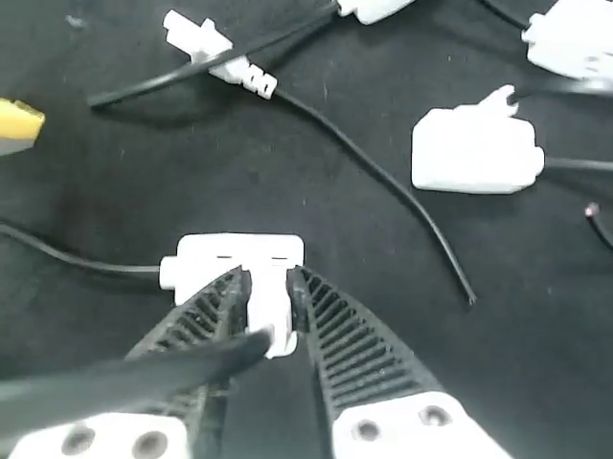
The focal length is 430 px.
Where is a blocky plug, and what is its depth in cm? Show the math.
Position in the image: (474, 149)
Edge pixels: (411, 171), (533, 130)
Apparent size = √((533 - 411)² + (171 - 130)²) = 129 px
True size ≈ 5.3 cm
Depth = focal length × true size / apparent size = 430 × 5.3 / 129 = 17.7 cm
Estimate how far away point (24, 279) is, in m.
0.18
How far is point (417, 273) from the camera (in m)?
0.19
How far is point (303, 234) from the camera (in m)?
0.19
